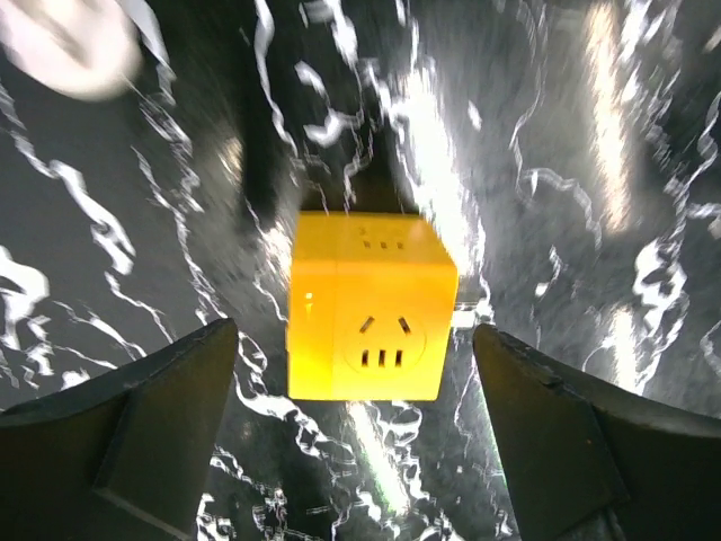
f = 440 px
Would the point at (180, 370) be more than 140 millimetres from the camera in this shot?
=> no
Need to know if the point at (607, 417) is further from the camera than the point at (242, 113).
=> no
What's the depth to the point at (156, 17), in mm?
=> 160 millimetres
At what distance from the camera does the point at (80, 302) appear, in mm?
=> 208 millimetres
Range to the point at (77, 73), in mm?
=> 126 millimetres
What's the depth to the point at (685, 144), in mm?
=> 196 millimetres
